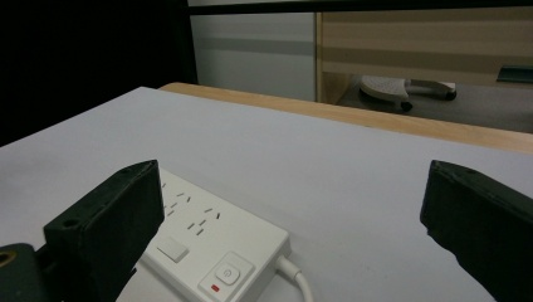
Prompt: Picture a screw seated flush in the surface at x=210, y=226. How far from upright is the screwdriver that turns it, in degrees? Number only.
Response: 0

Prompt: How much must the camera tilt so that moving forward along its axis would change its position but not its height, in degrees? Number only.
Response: 33

